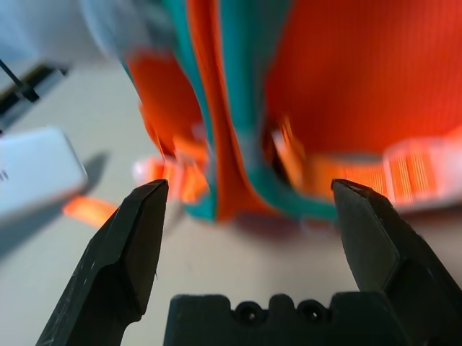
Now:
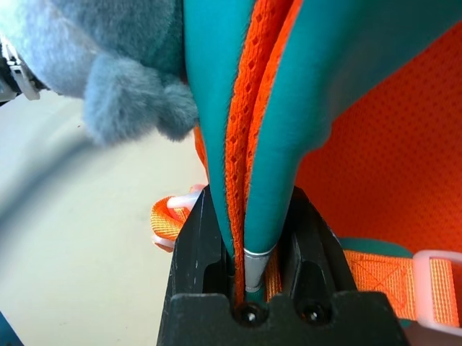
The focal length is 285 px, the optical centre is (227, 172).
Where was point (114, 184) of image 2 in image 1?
out of view
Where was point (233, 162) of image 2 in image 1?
moved
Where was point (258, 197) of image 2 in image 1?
moved
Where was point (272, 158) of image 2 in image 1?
moved
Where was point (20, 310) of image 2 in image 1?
out of view
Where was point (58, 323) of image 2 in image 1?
out of view
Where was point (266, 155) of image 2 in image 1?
moved
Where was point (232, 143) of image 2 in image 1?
moved
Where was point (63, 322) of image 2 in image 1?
out of view
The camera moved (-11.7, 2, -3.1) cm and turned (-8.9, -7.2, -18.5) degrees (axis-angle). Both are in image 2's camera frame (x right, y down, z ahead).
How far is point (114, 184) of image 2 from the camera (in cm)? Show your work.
Match in image 1: out of view, so can't triangulate
Depth by eye ≈ 36.7 cm
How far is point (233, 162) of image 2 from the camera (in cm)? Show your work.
Match in image 1: it moved, so can't triangulate
Depth by eye ≈ 7.2 cm
